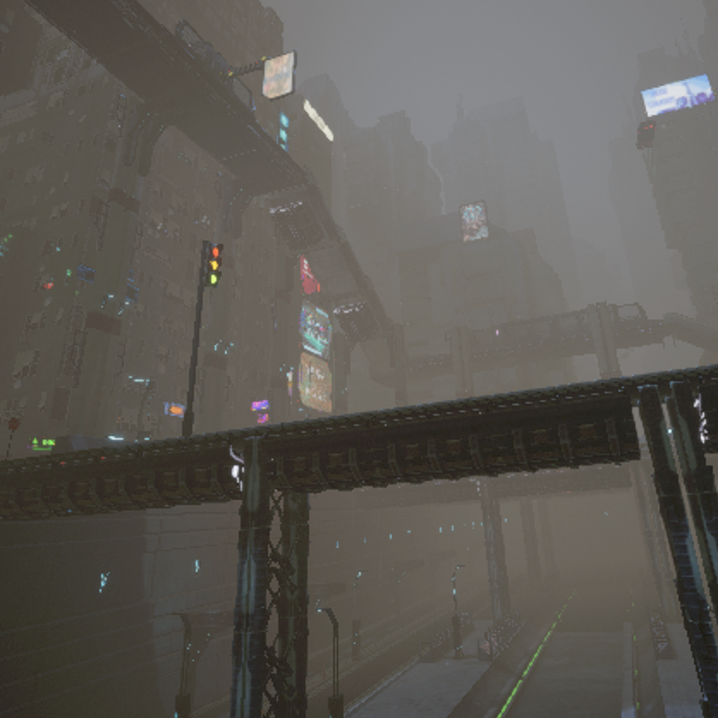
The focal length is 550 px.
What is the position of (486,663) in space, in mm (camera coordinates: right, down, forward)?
(8514, 19239, 37273)

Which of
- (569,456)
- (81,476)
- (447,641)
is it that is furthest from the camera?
(447,641)

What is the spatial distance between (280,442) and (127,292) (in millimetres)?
26203

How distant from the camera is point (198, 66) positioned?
3769 centimetres

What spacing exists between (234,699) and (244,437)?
25.7ft

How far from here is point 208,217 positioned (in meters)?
58.8

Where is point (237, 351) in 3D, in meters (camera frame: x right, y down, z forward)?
(-12.31, -1.32, 60.52)

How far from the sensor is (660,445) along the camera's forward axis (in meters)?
14.8

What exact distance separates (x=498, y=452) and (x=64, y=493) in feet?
54.6

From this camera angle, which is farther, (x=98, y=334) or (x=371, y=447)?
(x=98, y=334)

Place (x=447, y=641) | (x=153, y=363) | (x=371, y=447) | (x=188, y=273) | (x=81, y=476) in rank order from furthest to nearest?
1. (x=188, y=273)
2. (x=153, y=363)
3. (x=447, y=641)
4. (x=81, y=476)
5. (x=371, y=447)

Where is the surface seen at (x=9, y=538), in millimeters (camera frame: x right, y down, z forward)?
(-14268, 7150, 26334)

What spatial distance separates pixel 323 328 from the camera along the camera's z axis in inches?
2995

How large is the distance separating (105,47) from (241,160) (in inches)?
528

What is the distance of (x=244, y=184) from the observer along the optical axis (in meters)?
49.2

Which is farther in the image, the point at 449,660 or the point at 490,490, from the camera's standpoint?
the point at 490,490

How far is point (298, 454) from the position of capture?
64.7 ft

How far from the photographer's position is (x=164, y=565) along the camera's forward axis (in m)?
33.9

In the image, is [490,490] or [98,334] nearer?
[98,334]

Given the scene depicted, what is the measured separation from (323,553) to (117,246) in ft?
96.1

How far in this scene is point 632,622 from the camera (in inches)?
1920

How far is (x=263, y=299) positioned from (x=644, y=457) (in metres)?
42.0

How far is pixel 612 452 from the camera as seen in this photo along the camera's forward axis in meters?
15.3
